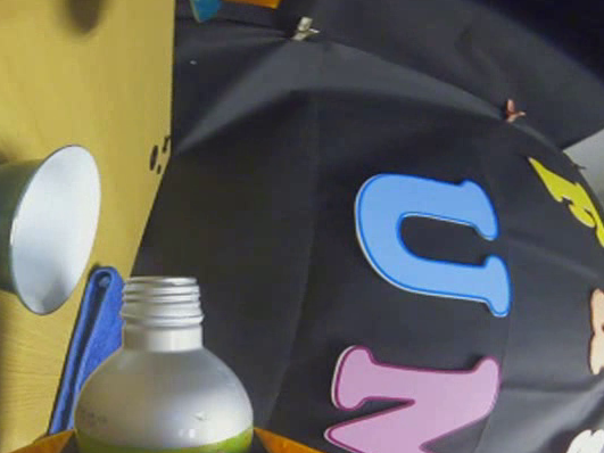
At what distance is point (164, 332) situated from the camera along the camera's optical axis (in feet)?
0.343

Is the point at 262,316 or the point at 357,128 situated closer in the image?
the point at 262,316

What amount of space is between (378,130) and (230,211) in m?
0.341

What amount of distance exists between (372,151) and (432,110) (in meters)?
0.193

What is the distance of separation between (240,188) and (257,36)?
0.334 metres

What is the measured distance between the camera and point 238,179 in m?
0.536

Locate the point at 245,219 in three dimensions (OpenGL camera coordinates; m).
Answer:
(-0.078, 0.012, -0.505)

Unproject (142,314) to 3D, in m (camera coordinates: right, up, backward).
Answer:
(-0.050, -0.031, -0.104)

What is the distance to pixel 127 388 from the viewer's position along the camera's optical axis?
9.0cm

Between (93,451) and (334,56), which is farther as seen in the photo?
(334,56)

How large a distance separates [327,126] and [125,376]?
0.593 meters

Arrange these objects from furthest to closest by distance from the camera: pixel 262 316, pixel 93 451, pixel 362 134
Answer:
pixel 362 134 → pixel 262 316 → pixel 93 451

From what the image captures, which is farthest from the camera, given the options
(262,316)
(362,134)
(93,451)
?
(362,134)

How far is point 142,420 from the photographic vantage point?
8.5cm

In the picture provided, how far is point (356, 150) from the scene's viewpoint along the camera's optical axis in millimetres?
615

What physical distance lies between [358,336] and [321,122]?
15.61 inches

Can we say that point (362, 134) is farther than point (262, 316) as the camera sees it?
Yes

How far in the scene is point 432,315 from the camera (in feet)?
1.770

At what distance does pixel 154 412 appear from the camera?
0.088m

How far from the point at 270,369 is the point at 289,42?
0.606 meters

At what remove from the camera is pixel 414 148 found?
657mm

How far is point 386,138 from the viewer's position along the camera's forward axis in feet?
2.135

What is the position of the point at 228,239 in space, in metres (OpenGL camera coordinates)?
(-0.100, -0.020, -0.487)
